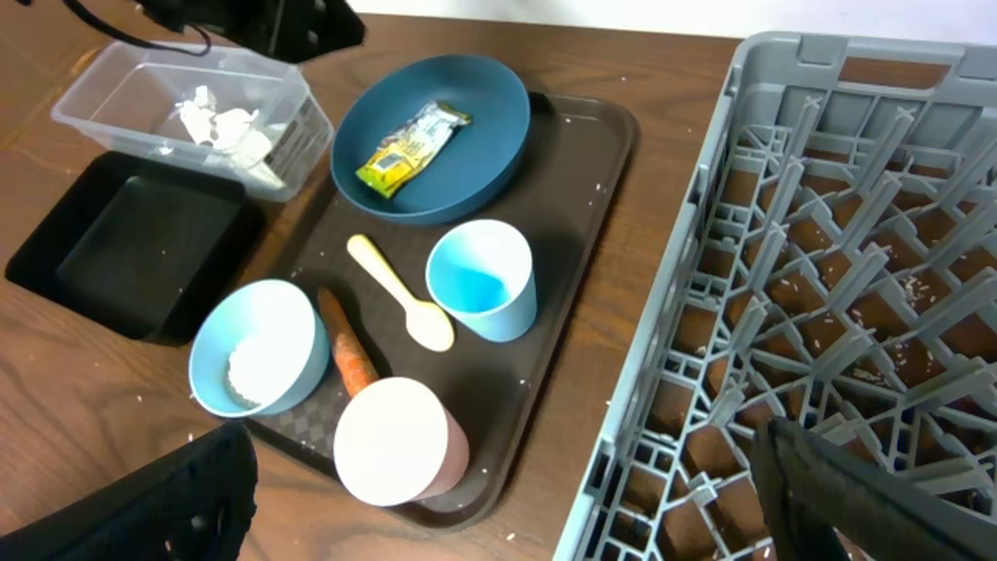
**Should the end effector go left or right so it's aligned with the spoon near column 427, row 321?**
Left.

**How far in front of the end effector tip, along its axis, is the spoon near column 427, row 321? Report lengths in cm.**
~30.8 cm.

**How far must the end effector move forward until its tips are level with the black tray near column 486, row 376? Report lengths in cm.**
~26.5 cm.

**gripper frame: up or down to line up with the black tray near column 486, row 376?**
Down.

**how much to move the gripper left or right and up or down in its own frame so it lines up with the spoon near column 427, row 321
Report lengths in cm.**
5.9 cm to the left, then 14.3 cm down.

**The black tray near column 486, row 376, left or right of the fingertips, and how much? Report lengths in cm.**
0.7 cm to the left.

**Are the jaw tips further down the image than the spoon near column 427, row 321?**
Yes.

